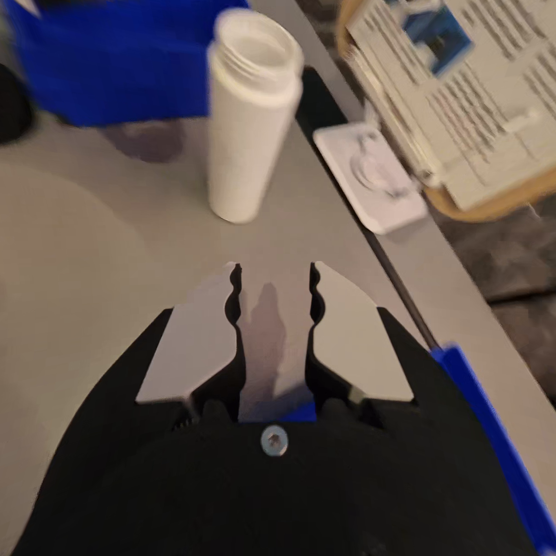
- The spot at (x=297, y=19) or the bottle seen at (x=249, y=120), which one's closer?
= bottle seen at (x=249, y=120)
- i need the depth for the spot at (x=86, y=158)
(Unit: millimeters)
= 311
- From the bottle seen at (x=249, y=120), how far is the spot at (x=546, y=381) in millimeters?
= 2159
